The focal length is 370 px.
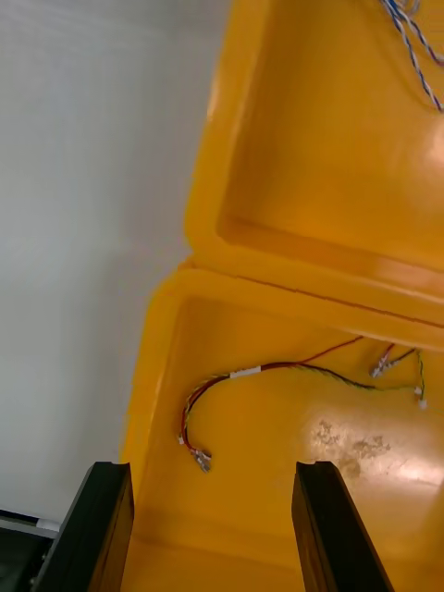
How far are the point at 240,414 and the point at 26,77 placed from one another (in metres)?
0.27

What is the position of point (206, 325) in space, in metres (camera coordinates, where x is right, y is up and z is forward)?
(-0.005, -0.021, 0.266)

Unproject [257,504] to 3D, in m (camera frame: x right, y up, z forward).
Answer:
(0.038, -0.185, 0.320)

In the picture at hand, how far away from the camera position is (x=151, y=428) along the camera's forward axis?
0.727 ft

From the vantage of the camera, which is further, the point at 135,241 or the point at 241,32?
the point at 135,241

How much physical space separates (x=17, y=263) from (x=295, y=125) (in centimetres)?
20.7

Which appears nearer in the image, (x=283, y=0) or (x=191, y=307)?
(x=283, y=0)

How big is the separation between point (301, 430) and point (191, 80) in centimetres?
26.3

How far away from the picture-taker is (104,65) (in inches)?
8.47

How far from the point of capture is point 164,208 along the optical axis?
24.0cm

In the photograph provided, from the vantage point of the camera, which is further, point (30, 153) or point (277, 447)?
point (277, 447)

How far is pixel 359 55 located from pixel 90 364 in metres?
0.27

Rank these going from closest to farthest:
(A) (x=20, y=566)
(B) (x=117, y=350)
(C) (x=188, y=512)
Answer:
1. (B) (x=117, y=350)
2. (C) (x=188, y=512)
3. (A) (x=20, y=566)

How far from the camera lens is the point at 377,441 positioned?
29.5cm

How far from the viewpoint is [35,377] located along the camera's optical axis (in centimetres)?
28.4

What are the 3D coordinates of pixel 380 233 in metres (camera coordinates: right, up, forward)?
(0.110, 0.041, 0.241)

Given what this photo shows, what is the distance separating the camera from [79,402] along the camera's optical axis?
0.29m

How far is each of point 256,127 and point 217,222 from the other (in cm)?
8.4

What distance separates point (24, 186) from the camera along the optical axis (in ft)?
0.78

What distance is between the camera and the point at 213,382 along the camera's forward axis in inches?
10.94

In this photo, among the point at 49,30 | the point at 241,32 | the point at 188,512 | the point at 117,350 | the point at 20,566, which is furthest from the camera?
the point at 20,566

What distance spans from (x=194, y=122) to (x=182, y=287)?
109 millimetres

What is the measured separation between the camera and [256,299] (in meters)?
0.19
